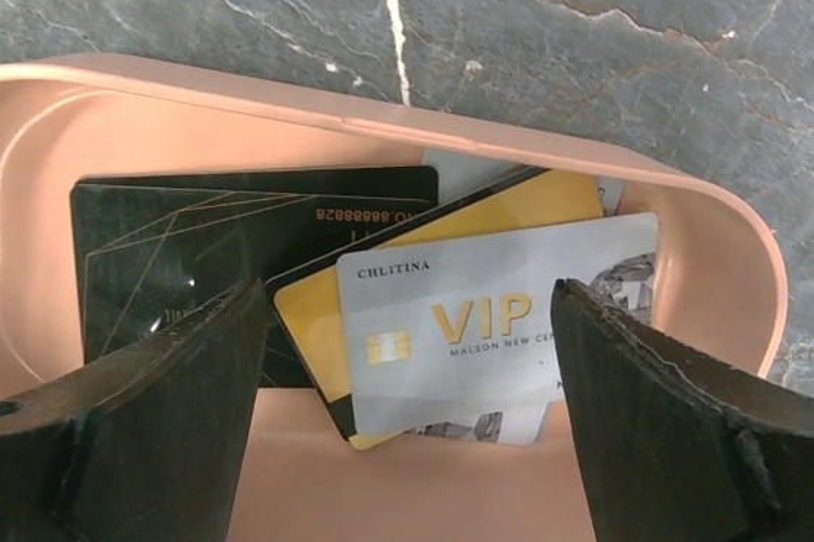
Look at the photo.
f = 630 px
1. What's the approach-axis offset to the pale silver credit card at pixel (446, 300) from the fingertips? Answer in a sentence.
Ignoring sideways offset, the pale silver credit card at pixel (446, 300) is ahead of the fingertips along the gripper's pointing direction by 6 millimetres.
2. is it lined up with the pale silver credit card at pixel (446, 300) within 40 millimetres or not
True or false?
True.
